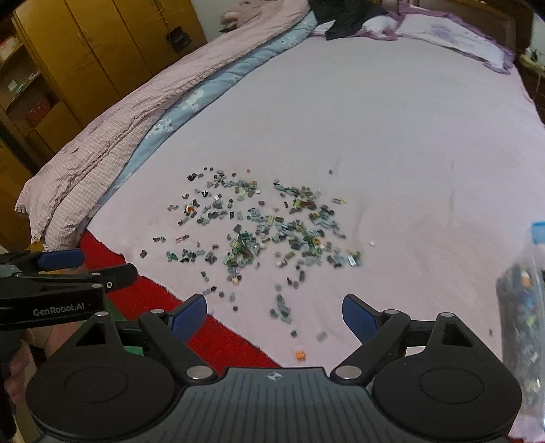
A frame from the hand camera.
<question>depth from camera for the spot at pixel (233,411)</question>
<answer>I'd say 0.043m.</answer>
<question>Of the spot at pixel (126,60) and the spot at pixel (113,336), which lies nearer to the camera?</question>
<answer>It's the spot at pixel (113,336).</answer>
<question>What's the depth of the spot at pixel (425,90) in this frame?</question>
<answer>Somewhere near 0.656m.</answer>
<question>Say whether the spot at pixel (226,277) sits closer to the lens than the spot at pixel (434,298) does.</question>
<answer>No.</answer>
